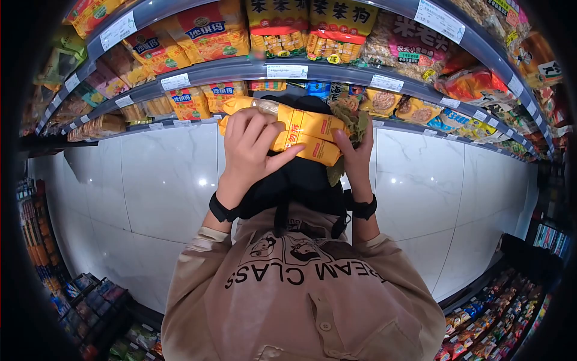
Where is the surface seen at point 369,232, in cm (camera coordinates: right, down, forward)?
(14.4, 11.6, 34.5)

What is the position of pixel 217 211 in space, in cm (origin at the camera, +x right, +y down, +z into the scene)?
(-13.9, 6.2, 29.0)

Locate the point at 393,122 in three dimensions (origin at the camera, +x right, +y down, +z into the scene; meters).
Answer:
(0.417, -0.232, 0.715)

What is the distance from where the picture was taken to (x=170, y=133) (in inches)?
32.04

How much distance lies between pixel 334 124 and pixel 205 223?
28.4 centimetres

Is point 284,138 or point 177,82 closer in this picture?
point 284,138

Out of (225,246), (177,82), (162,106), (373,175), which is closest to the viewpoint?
(225,246)

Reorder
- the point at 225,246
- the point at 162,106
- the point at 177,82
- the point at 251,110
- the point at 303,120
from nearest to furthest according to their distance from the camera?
the point at 251,110
the point at 303,120
the point at 225,246
the point at 177,82
the point at 162,106

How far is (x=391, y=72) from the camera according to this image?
1.217ft

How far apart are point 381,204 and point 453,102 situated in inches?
26.15

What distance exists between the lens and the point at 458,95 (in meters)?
0.31

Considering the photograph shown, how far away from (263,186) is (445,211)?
124.7 cm

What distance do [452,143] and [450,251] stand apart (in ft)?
2.96

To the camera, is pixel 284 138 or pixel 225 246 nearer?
pixel 284 138

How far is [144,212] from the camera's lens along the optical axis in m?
0.82

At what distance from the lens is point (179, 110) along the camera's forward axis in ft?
1.82

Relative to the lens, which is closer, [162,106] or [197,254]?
[197,254]

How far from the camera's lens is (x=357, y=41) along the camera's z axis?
0.29 metres

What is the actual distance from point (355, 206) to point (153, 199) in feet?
3.53

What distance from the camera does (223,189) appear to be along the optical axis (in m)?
0.28

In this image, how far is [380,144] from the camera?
88.7cm

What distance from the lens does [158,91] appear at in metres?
0.38

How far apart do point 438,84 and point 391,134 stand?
1.735ft
